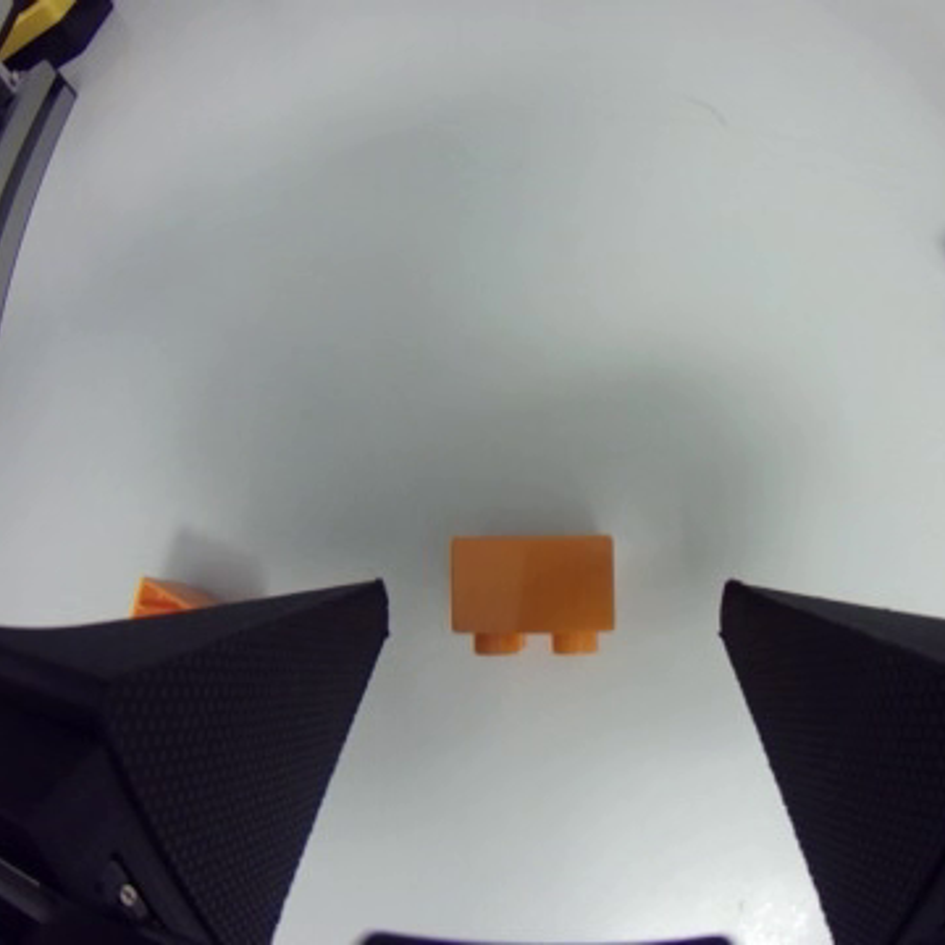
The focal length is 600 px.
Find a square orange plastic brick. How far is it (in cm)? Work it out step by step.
Pixel: (528, 578)
Opposite edges: (452, 595), (612, 595)
Apparent size = 612 − 452 = 160 px
Actual size ≈ 3.1 cm
Depth = focal length × actual size / apparent size = 600 × 3.1 / 160 = 11.6 cm
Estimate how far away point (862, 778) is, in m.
0.063
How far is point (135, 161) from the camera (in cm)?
19.6
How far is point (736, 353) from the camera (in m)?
0.158
